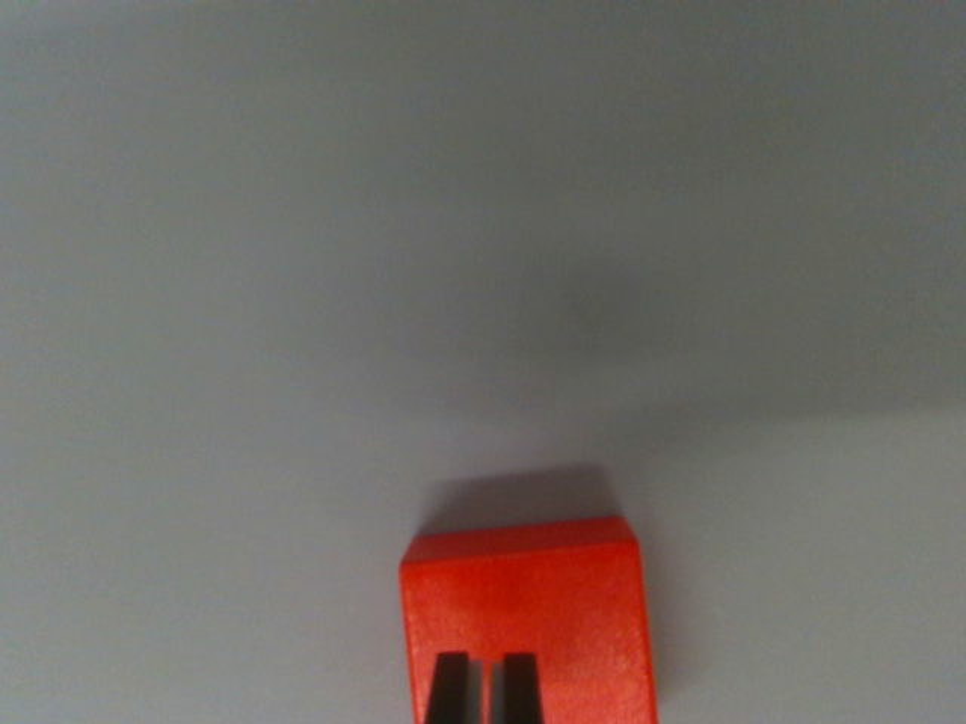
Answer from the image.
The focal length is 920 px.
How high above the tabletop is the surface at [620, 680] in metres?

0.019

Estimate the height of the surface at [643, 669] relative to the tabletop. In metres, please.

0.018

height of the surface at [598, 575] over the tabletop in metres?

0.019

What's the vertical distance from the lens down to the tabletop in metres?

0.185

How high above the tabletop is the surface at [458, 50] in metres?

0.000

